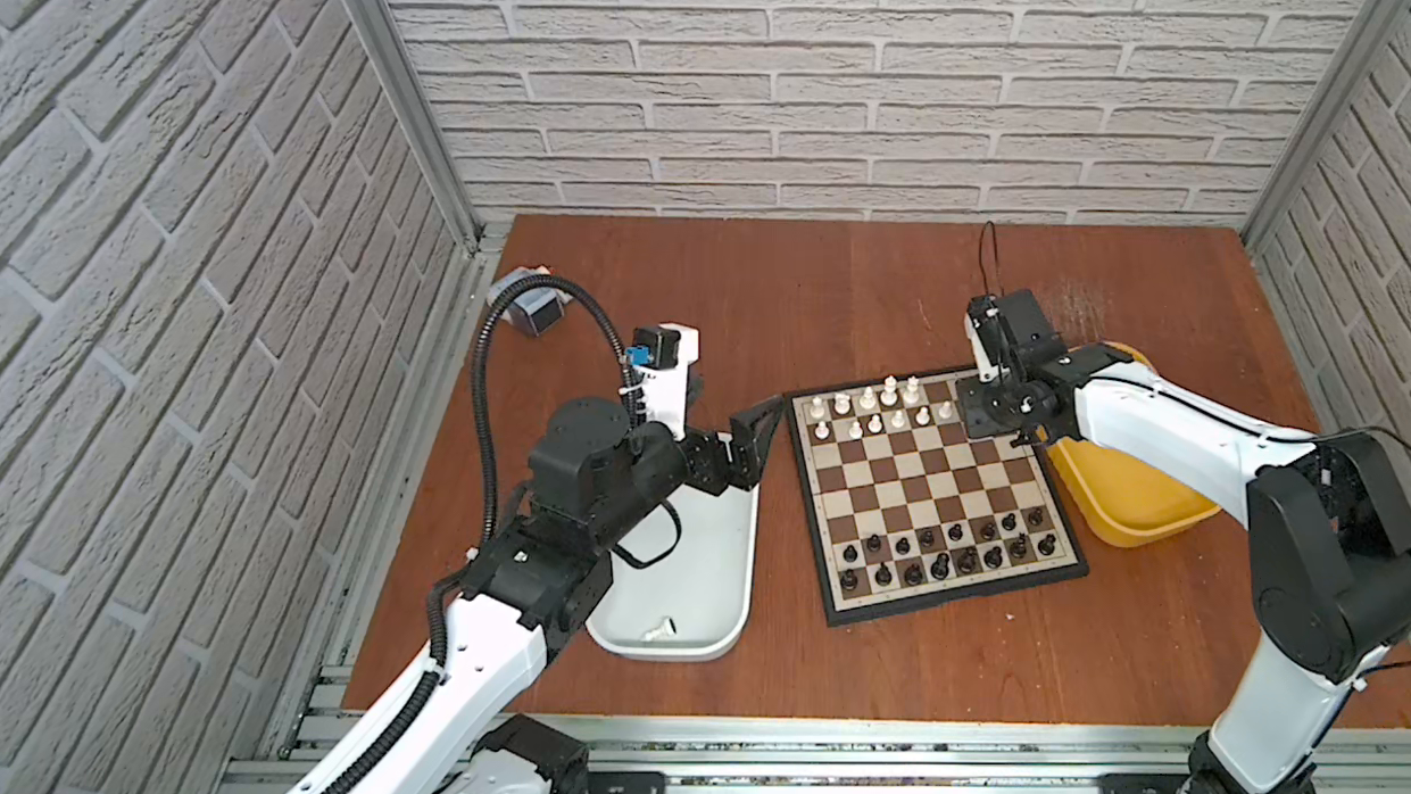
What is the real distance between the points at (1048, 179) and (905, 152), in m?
0.222
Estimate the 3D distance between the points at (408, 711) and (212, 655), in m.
0.429
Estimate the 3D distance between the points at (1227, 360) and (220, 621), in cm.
119.0
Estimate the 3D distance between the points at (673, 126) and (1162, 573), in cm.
83.8
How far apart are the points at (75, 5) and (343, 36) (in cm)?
38.0
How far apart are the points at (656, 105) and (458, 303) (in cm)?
40.6
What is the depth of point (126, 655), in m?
0.654
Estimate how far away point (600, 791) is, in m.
0.761
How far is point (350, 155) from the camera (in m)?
0.970
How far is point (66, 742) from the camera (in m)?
0.603
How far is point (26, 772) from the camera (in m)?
0.572
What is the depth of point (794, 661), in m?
0.848
